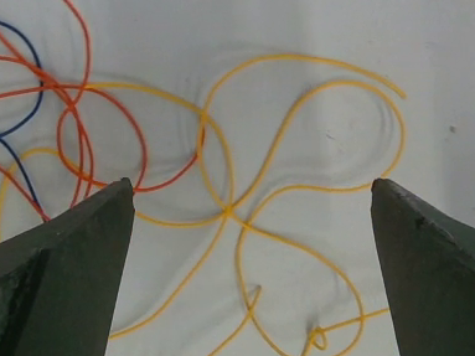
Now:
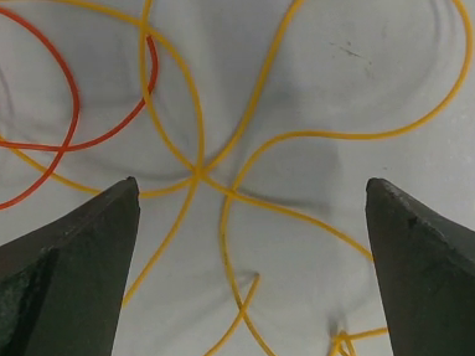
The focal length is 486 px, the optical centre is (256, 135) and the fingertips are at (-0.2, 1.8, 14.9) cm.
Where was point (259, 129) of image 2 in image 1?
[268, 183]
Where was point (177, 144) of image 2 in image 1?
[215, 191]
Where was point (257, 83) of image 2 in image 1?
[269, 153]
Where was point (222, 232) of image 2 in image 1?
[238, 255]
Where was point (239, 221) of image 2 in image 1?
[251, 247]
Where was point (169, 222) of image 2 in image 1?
[204, 247]
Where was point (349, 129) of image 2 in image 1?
[327, 185]
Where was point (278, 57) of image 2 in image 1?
[283, 137]
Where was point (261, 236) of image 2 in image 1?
[265, 258]
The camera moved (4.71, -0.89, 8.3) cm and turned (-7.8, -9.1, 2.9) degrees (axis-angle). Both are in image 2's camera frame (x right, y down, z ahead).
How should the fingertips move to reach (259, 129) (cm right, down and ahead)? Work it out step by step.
Match in image 1: (268, 183)
Lens distortion: small
With the camera's turn undone = (268, 183) rotated by (7.8, 9.1, -2.9) degrees = (347, 114)
Disparity in x = 347 - 259 = 88 px
Pixels from centre = 347 - 256 = 91 px
Depth = (focal length * move right - pixels from centre * move ahead) / disparity = (486 * 4.71 - 91 * 8.3) / 88 = (2289.06 - 755.3) / 88 = 1533.76 / 88 = 17.4 cm
Right of the camera = (x - centre x) * depth / focal length = (259 - 256) * 17.4 / 486 = 0.1 cm
Down from the camera = (y - centre y) * depth / focal length = (129 - 135) * 17.4 / 486 = -0.2 cm
Offset = (right, down, depth) - fingertips = (0.1, -0.2, 17.4) - (-0.2, 1.8, 14.9) = (0.3, -2.0, 2.5) cm
Between the fingers? no
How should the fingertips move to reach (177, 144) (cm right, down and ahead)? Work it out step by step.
Match in image 1: (215, 191)
Lens distortion: small
With the camera's turn undone = (215, 191) rotated by (7.8, 9.1, -2.9) degrees = (294, 125)
Disparity in x = 294 - 177 = 117 px
Pixels from centre = 294 - 256 = 38 px
Depth = (focal length * move right - pixels from centre * move ahead) / disparity = (486 * 4.71 - 38 * 8.3) / 117 = (2289.06 - 315.4) / 117 = 1973.66 / 117 = 16.9 cm
Right of the camera = (x - centre x) * depth / focal length = (177 - 256) * 16.9 / 486 = -2.7 cm
Down from the camera = (y - centre y) * depth / focal length = (144 - 135) * 16.9 / 486 = 0.3 cm
Offset = (right, down, depth) - fingertips = (-2.7, 0.3, 16.9) - (-0.2, 1.8, 14.9) = (-2.5, -1.5, 2.0) cm
Between the fingers? no
